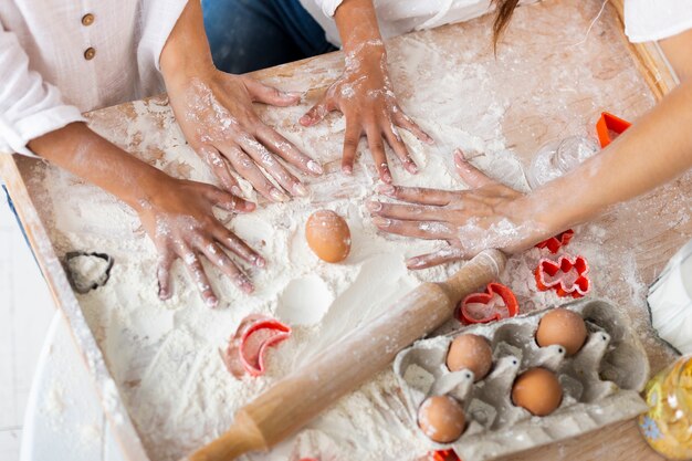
1. In this picture, how far from the camera is the brown egg at (328, 236) in cm?
109.3
2. Can you tell how much farther the camera is from the point at (455, 95) than from the plastic cookie cutter at (253, 344) in cm?
19.1
3. Depth of the point at (532, 251) from the viewer in cm?
116.1
4. How far is the point at (284, 107) from me, looking through this camera in cm?
121.8
